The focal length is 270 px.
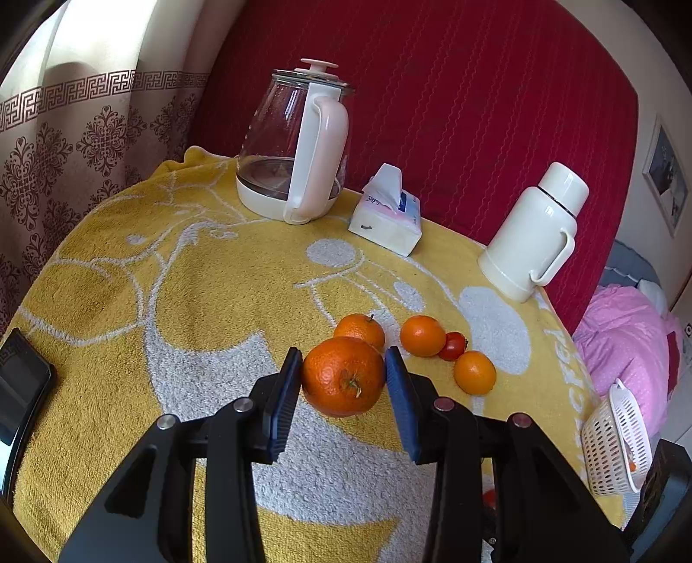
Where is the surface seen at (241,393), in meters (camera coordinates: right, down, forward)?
(-0.067, 0.070, 0.156)

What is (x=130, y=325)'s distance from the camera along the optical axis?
0.15m

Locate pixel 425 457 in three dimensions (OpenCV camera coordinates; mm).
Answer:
(24, 50, 63)

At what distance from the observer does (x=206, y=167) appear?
12.31 inches

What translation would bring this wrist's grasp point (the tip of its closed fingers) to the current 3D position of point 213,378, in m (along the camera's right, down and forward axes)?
(-0.087, 0.027, 0.026)

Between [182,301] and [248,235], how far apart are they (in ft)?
0.38

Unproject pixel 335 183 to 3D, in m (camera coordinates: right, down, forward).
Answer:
(-0.011, -0.138, 0.341)

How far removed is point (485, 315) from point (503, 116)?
2.397 feet

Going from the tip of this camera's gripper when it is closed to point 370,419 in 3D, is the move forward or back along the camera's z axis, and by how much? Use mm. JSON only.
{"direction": "forward", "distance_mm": 44}

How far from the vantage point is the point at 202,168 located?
1.011 feet

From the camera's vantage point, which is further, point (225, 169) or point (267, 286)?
point (225, 169)

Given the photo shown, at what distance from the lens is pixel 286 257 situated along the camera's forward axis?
267 mm

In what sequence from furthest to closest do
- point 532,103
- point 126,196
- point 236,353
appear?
1. point 532,103
2. point 126,196
3. point 236,353

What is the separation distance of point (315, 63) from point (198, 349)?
1.075ft

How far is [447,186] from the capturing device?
0.72 m

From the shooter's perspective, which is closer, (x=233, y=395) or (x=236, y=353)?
(x=233, y=395)

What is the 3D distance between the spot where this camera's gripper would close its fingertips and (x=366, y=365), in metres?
0.02

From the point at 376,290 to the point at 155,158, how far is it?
0.66 meters

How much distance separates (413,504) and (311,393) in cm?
12.1

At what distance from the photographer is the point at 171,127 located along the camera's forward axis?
527 mm

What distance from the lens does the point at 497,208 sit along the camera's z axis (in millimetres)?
740

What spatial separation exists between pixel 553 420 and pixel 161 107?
3.122 ft

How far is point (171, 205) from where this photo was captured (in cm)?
27.0

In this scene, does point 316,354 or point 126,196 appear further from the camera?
point 126,196

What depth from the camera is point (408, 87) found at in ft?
1.96

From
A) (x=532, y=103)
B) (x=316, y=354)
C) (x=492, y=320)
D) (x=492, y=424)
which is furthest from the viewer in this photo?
(x=532, y=103)

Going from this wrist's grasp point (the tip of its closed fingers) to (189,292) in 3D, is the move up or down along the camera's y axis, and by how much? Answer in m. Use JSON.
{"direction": "up", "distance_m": 0.030}
